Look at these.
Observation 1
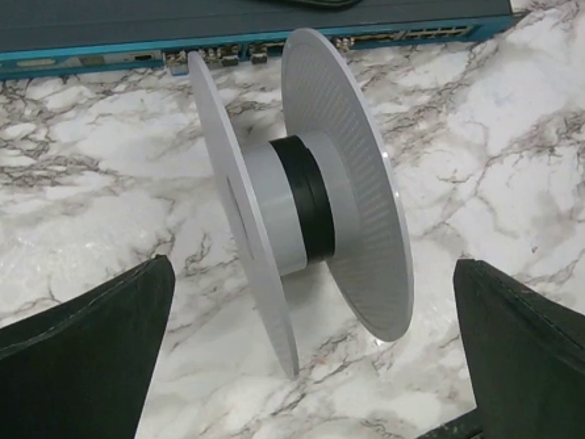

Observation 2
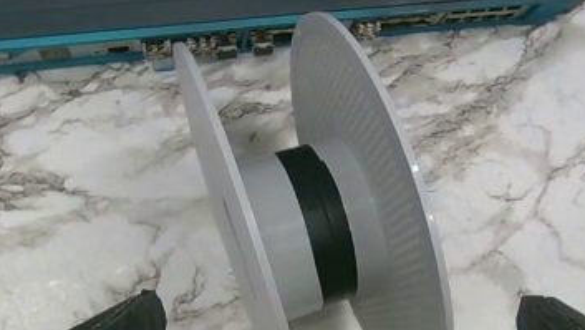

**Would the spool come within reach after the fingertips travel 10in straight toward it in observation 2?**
yes

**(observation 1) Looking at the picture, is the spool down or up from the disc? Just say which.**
down

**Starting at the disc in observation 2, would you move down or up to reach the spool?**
down

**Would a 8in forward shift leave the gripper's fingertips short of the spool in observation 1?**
no

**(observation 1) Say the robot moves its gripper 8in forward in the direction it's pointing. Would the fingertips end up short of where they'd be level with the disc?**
no

